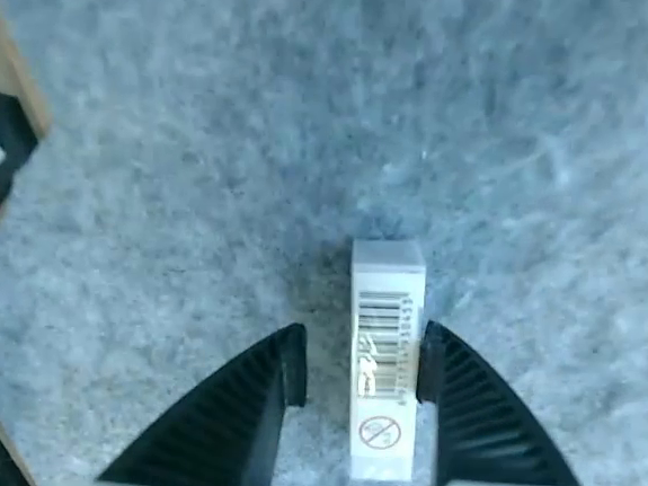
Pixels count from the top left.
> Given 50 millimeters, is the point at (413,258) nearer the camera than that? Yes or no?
no
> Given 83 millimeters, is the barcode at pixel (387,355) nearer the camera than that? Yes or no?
no
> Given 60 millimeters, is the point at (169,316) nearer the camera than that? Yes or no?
no
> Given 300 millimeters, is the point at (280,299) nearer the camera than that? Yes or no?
yes
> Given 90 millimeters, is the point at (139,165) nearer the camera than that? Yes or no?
no
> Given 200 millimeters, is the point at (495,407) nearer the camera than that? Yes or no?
yes
